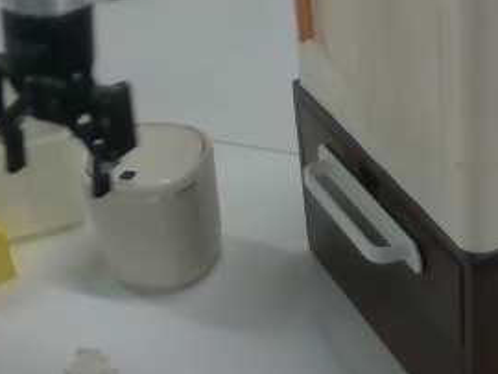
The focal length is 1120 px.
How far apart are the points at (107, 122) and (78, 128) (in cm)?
2.8
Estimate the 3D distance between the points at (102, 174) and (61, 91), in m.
0.078
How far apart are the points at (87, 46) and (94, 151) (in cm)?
8.8
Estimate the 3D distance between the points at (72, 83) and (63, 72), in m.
0.018
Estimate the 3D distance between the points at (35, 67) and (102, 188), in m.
0.124
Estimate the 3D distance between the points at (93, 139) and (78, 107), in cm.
2.9
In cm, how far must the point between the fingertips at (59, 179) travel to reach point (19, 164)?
4.4
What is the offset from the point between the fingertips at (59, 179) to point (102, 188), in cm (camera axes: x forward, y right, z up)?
-3.0, 4.0, -0.9
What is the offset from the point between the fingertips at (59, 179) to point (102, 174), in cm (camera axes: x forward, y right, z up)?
-3.8, 4.1, 0.4
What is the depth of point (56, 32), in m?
0.878
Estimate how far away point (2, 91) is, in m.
0.979
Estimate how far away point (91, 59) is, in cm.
91.6
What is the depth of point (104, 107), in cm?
90.5
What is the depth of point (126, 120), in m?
0.920
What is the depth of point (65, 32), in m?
0.881
